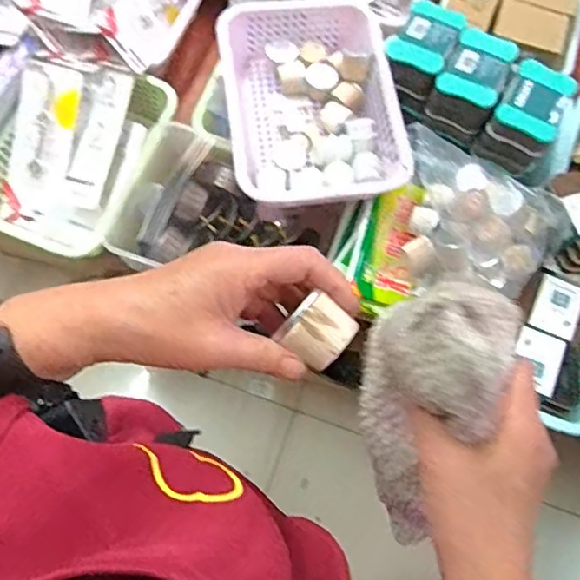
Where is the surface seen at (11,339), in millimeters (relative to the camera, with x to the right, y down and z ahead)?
(-144, 26, 302)

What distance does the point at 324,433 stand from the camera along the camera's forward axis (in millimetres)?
1305

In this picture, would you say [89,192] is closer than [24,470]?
No

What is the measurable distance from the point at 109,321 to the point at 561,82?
0.747m

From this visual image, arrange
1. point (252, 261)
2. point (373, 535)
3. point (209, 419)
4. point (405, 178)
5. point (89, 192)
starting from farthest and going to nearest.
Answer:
point (209, 419)
point (373, 535)
point (89, 192)
point (405, 178)
point (252, 261)

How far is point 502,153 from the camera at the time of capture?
2.688ft

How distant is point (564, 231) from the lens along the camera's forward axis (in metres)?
0.777

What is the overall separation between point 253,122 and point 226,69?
0.280ft

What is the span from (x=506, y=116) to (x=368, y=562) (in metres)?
0.846

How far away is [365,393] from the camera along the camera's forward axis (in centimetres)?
34.8

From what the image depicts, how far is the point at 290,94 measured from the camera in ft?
2.802

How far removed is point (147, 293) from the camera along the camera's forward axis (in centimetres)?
31.2

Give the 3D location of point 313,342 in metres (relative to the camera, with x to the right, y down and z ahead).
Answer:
(0.013, 0.029, 0.323)

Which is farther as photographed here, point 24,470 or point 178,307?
point 178,307

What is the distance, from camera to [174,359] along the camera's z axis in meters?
0.309

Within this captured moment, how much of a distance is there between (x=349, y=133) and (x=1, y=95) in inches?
19.69

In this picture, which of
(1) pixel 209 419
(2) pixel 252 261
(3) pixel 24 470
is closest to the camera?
(3) pixel 24 470

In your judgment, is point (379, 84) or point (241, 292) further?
point (379, 84)

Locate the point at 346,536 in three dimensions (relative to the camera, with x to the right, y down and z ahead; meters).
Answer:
(0.115, 0.498, 1.187)

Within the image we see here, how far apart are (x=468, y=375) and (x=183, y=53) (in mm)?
924

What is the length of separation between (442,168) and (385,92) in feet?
0.452

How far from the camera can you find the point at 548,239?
0.773 m

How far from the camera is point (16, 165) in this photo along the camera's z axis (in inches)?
34.32
